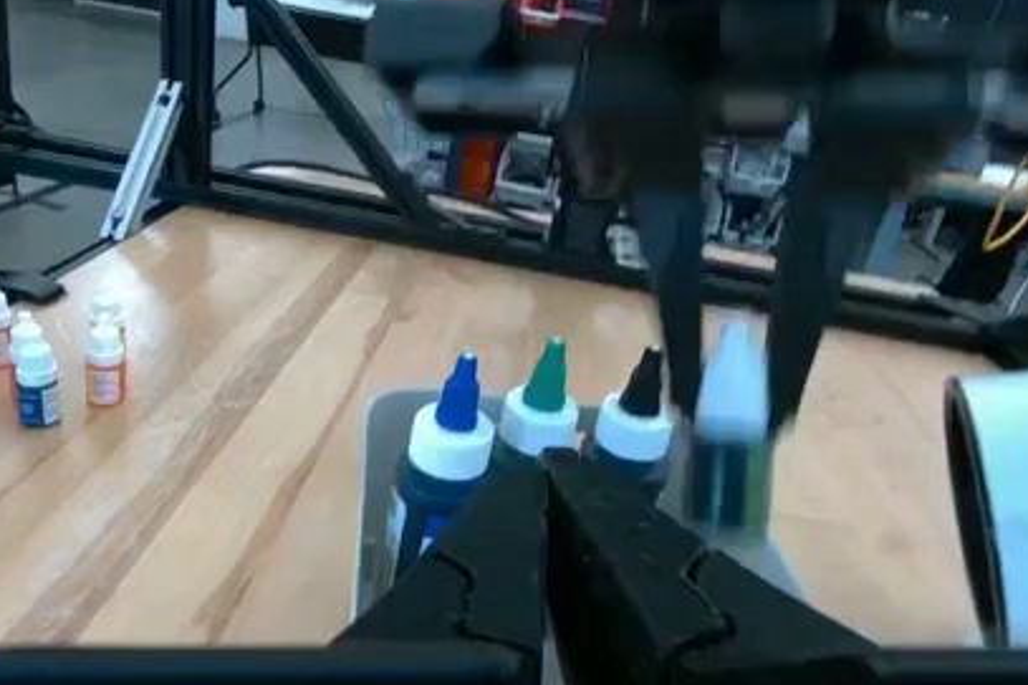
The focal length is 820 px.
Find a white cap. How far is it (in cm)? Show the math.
Location: (448, 456)
Endpoints: (413, 436), (492, 453)
Size in the image = √((492 - 413)² + (453 - 436)²) = 81 px
Real size ≈ 2.7 cm
Distance from the camera = focal length × real size / size in the image = 820 × 2.7 / 81 = 27.3 cm
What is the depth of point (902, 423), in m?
0.556
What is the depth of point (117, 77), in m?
3.751
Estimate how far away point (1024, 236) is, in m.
2.360
